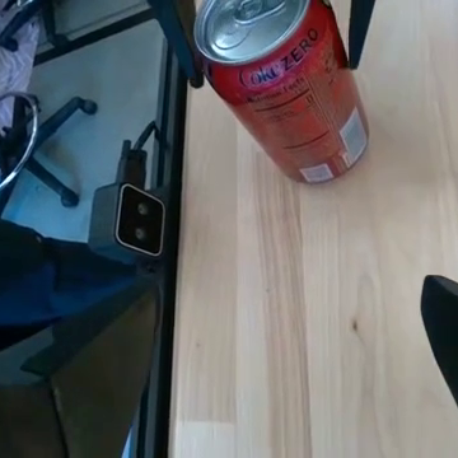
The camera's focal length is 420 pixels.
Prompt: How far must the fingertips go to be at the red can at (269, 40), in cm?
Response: 11 cm.

